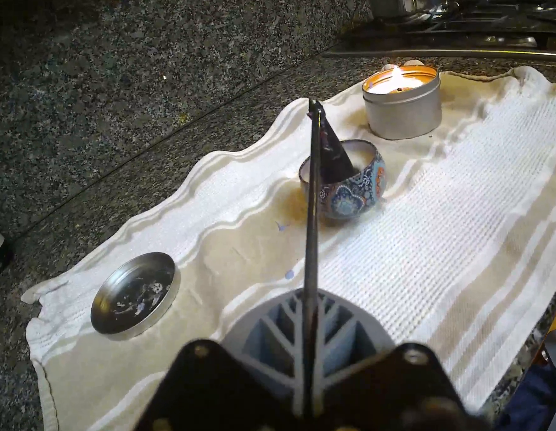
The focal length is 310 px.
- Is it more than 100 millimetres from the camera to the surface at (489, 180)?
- yes
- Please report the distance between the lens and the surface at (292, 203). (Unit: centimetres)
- It's about 28.1 centimetres away.
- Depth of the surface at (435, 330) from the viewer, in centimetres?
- It's 15.0 centimetres away.
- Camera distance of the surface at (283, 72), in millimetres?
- Looks like 689 millimetres.
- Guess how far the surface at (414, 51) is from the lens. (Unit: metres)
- About 0.491 metres from the camera.
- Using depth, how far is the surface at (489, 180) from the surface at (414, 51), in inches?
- About 15.3 inches.
